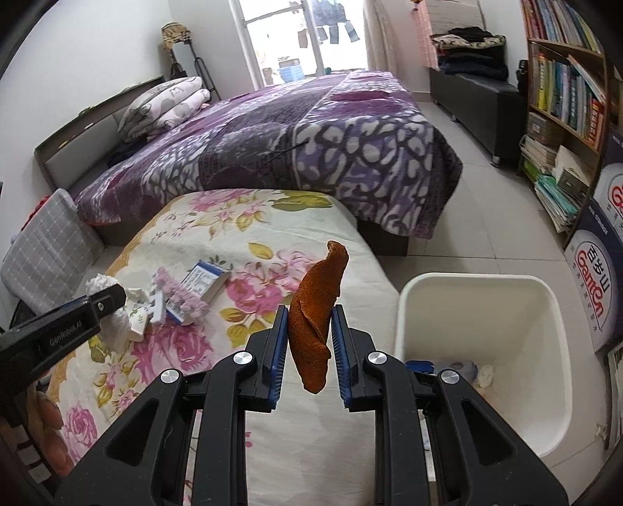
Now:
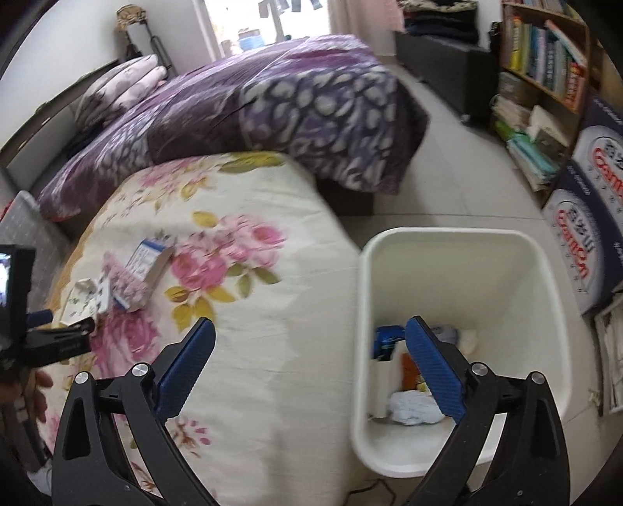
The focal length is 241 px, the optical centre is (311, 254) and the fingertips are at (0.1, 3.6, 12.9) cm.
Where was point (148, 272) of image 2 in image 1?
[205, 292]
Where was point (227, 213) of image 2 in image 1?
[282, 248]
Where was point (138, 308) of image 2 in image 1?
[191, 323]
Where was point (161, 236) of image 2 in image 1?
[216, 260]
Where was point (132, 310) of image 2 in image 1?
[186, 323]
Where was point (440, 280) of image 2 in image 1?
[464, 319]
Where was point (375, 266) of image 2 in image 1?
[411, 304]
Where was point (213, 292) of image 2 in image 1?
[268, 317]
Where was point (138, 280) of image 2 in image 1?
[196, 298]
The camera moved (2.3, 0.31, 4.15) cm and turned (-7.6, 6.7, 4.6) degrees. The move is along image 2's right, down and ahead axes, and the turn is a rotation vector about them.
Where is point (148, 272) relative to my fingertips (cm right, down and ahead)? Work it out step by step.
In image 1: (205, 292)
Lens distortion: too large to triangulate
Depth ≈ 23.4 cm
Right of the camera ≈ -19.2 cm
Down from the camera ≈ 2.1 cm
Offset = (right, down, depth) − fingertips = (-19.2, 2.1, 23.4) − (0.1, 3.6, 12.9) = (-19.3, -1.5, 10.5) cm
Between the fingers? no
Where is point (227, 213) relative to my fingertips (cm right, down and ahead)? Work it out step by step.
In image 1: (282, 248)
Lens distortion: too large to triangulate
Depth ≈ 28.6 cm
Right of the camera ≈ -10.5 cm
Down from the camera ≈ -5.1 cm
Offset = (right, down, depth) − fingertips = (-10.5, -5.1, 28.6) − (0.1, 3.6, 12.9) = (-10.6, -8.7, 15.7) cm
Between the fingers? no
